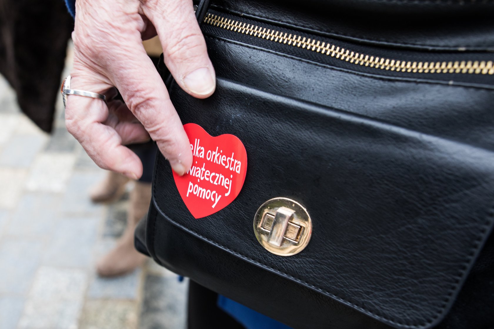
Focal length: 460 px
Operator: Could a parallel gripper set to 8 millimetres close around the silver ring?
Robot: no
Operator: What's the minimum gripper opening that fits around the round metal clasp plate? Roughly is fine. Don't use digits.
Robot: thirty-two millimetres
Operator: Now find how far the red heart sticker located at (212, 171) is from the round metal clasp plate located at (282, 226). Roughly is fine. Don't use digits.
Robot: fifty-three millimetres
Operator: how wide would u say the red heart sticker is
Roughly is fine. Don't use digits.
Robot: forty-seven millimetres
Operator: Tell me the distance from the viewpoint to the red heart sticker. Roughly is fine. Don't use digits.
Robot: two hundred sixty-one millimetres
